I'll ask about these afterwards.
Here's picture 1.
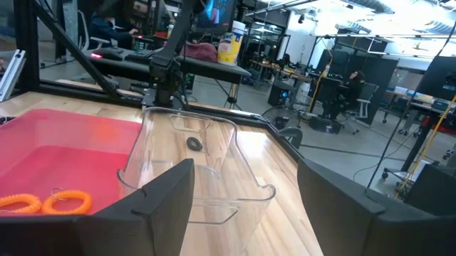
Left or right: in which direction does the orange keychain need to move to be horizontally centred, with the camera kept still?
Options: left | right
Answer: right
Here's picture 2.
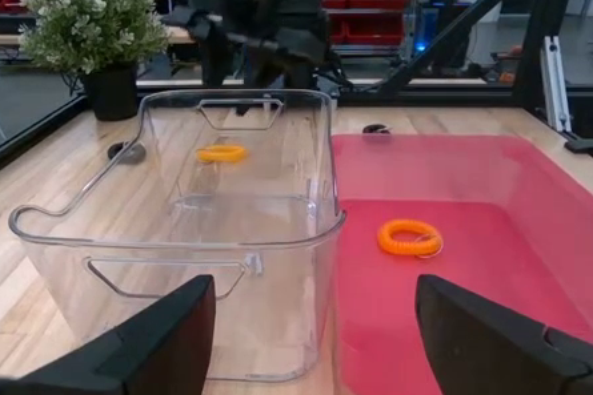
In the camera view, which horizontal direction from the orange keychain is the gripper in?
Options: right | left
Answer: left
